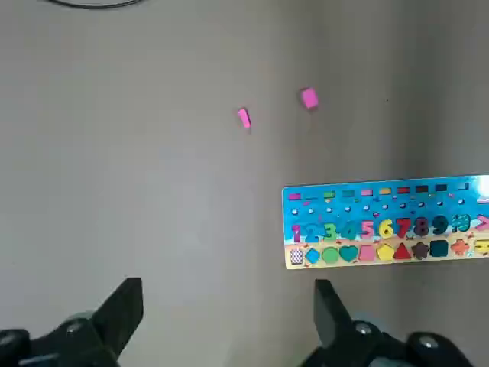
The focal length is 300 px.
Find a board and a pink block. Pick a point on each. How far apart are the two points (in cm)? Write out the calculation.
Board: pixel (423, 219), depth ≈ 61.4 cm
Pink block: pixel (309, 97), depth ≈ 56.9 cm
Gap across the image ≈ 34.6 cm
Depth gap = 61.4 − 56.9 = 4.5 cm
Straight-line distance = √(gap across the image² + depth gap²) = √(34.6² + 4.5²) = 34.9 cm
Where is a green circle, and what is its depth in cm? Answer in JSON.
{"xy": [330, 254], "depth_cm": 62.8}
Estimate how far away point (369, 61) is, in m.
0.566
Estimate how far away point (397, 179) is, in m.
0.604
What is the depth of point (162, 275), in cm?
64.7
